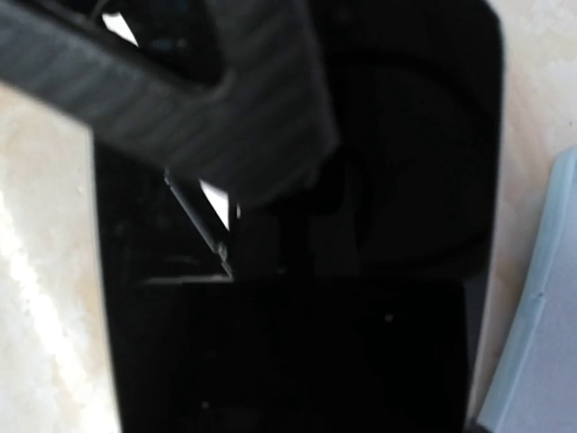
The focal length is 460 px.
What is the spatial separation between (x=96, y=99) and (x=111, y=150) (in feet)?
0.309

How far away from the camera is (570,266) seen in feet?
0.516

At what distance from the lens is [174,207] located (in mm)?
142

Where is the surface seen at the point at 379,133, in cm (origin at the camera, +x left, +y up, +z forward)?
(-3.2, 2.8, 15.2)

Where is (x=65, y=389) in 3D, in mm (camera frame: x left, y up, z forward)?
(68, -54, 130)

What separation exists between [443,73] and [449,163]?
0.110 feet

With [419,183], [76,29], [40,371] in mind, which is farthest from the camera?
[419,183]

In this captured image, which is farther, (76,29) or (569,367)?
(569,367)

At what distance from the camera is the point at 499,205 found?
0.155 meters

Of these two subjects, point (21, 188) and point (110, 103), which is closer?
point (110, 103)

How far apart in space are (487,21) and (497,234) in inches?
3.23

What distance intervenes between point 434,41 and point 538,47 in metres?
0.047

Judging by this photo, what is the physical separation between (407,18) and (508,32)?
0.043 m

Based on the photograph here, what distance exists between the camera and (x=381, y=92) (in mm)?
154

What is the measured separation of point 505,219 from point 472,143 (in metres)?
0.030

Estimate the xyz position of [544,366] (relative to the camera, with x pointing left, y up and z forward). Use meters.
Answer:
(-0.097, -0.056, 0.152)

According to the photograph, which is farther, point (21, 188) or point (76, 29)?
point (21, 188)

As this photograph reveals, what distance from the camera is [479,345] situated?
0.490ft

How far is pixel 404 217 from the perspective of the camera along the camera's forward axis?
15.1 centimetres

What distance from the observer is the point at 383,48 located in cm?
15.5

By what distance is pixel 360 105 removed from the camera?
152 mm

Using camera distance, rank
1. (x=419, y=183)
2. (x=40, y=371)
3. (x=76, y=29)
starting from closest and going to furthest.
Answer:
(x=76, y=29)
(x=40, y=371)
(x=419, y=183)

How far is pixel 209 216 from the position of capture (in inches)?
5.60
